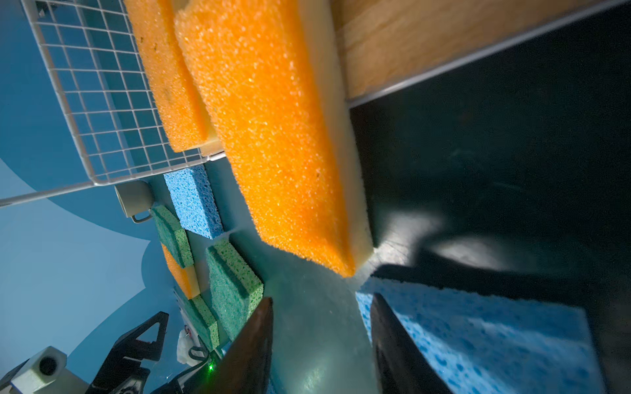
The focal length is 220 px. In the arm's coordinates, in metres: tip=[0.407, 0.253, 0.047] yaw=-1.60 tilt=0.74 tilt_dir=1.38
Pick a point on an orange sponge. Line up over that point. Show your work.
Orange sponge: pixel (259, 52)
Where the gripper would land: (360, 270)
Gap right in the image ≈ -0.023 m
Gap up in the image ≈ 0.094 m
Image right, in the arm's axes = (cos(yaw), sin(yaw)) = (cos(-1.60), sin(-1.60)) = (-0.029, -1.000)
Image up, in the arm's axes = (-sin(yaw), cos(yaw)) = (1.000, -0.029)
Move = gap right × image right + gap up × image up = -0.023 × (-0.029, -1.000) + 0.094 × (1.000, -0.029) = (0.095, 0.020) m
Goal = tip + move = (0.407, 0.253) + (0.095, 0.020) = (0.502, 0.273) m
Distance to move = √(0.095² + 0.020²) = 0.097 m
Lined up to begin with (within 0.02 m)? 0.097 ≥ 0.02, so no
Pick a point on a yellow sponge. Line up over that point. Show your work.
Yellow sponge: pixel (189, 130)
Where the gripper would land: (360, 270)
Gap right in the image ≈ -0.110 m
Gap up in the image ≈ 0.064 m
Image right, in the arm's axes = (cos(yaw), sin(yaw)) = (cos(-1.60), sin(-1.60)) = (-0.029, -1.000)
Image up, in the arm's axes = (-sin(yaw), cos(yaw)) = (1.000, -0.029)
Move = gap right × image right + gap up × image up = -0.110 × (-0.029, -1.000) + 0.064 × (1.000, -0.029) = (0.067, 0.108) m
Goal = tip + move = (0.407, 0.253) + (0.067, 0.108) = (0.474, 0.361) m
Distance to move = √(0.067² + 0.108²) = 0.127 m
Lined up to begin with (within 0.02 m)? 0.127 ≥ 0.02, so no
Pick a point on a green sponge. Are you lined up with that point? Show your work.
Green sponge: pixel (172, 234)
Where the gripper would land: (360, 270)
Gap right in the image ≈ -0.322 m
Gap up in the image ≈ -0.105 m (as if seen from straight overhead; perspective puts the point's pixel above the landing spot)
Image right, in the arm's axes = (cos(yaw), sin(yaw)) = (cos(-1.60), sin(-1.60)) = (-0.029, -1.000)
Image up, in the arm's axes = (-sin(yaw), cos(yaw)) = (1.000, -0.029)
Move = gap right × image right + gap up × image up = -0.322 × (-0.029, -1.000) + (-0.105) × (1.000, -0.029) = (-0.096, 0.325) m
Goal = tip + move = (0.407, 0.253) + (-0.096, 0.325) = (0.311, 0.578) m
Distance to move = √((-0.096)² + 0.325²) = 0.339 m
Lined up (within 0.02 m)? 0.339 ≥ 0.02, so no
